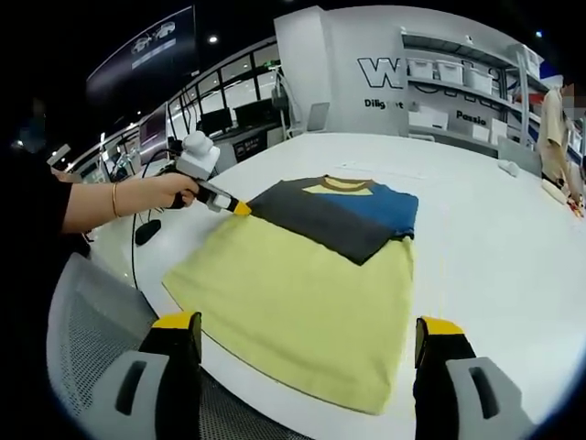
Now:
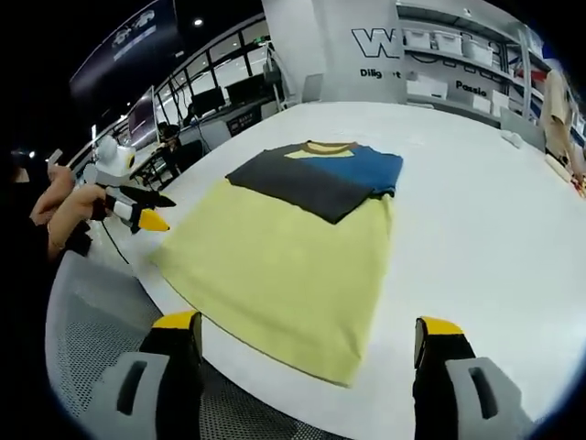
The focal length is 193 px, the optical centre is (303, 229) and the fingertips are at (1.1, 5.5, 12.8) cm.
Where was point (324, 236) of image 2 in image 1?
[349, 276]
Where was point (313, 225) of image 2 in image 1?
[338, 264]
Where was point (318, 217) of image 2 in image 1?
[342, 257]
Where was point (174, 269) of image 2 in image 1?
[186, 294]
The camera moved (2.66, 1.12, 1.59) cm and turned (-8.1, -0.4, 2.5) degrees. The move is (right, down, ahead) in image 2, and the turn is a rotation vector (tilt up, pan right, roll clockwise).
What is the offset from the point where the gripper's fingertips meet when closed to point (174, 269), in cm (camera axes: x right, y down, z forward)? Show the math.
In image 1: (186, 294)
Lens distortion: too large to triangulate
Estimated depth ≈ 26.3 cm
Right of the camera ≈ -21.4 cm
Down from the camera ≈ 6.5 cm
Offset = (right, down, depth) - fingertips = (-21.4, 6.5, 26.3) - (1.1, 5.5, 12.8) = (-22.5, 1.0, 13.5) cm
Between the fingers? no
